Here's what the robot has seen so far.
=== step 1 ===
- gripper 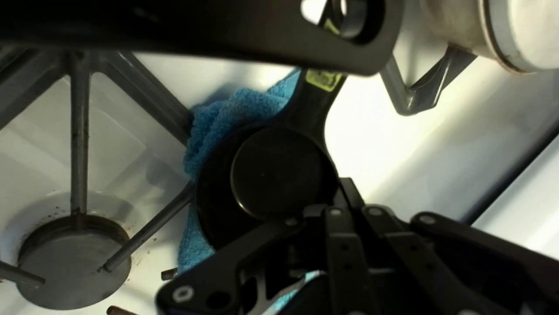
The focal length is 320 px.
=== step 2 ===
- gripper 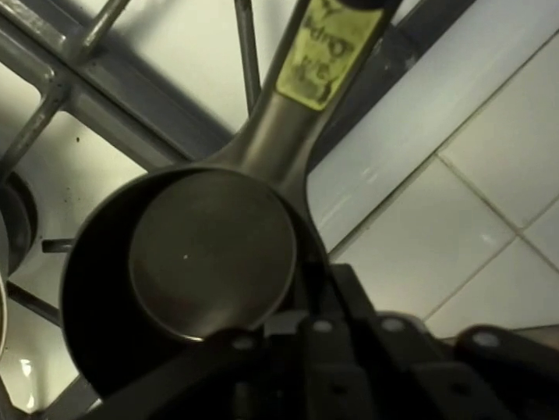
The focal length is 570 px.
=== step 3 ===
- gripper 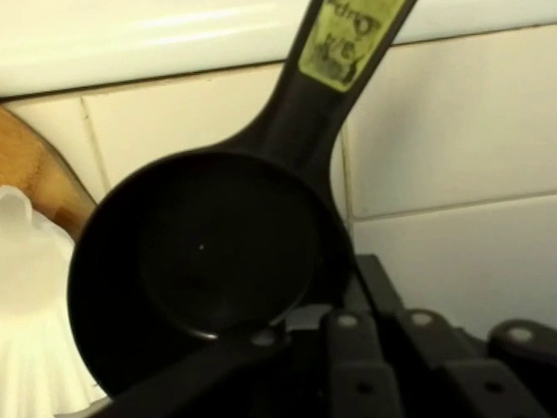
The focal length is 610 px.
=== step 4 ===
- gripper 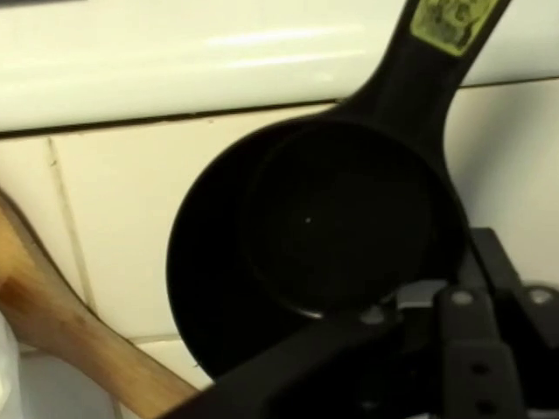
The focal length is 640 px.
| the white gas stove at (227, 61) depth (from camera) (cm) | 22 |
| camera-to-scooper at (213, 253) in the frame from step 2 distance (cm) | 17 |
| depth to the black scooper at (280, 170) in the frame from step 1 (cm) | 17 |
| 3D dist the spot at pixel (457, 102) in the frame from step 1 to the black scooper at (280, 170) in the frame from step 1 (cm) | 24 |
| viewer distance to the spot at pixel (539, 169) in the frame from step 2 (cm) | 34 |
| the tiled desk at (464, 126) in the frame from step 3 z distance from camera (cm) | 28 |
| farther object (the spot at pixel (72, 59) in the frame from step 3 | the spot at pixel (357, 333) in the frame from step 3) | spot at pixel (72, 59) in the frame from step 3 |
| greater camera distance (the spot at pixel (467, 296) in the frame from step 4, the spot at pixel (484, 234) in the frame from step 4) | spot at pixel (484, 234) in the frame from step 4 |
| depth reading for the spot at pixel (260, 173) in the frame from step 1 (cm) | 17 |
